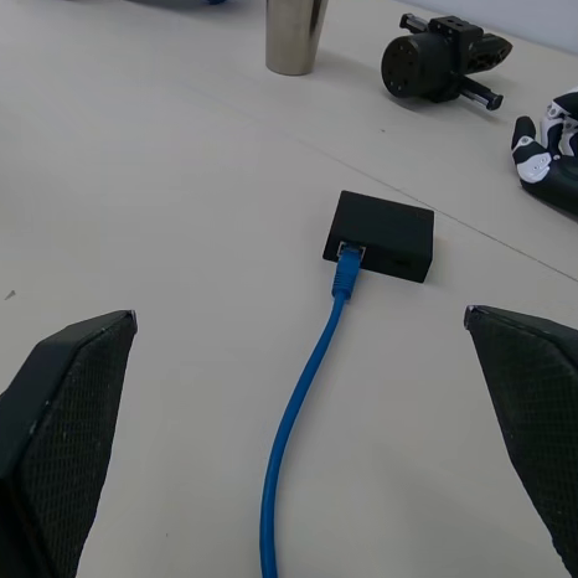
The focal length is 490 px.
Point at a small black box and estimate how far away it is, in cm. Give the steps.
Pixel: (392, 231)
Edge pixels: (333, 224), (432, 248)
Size in the image = √((432 − 333)² + (248 − 224)²) = 102 px
Real size ≈ 5.4 cm
Distance = focal length × real size / size in the image = 490 × 5.4 / 102 = 25.9 cm
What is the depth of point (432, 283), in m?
0.267
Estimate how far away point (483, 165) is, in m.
0.367
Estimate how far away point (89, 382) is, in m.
0.076
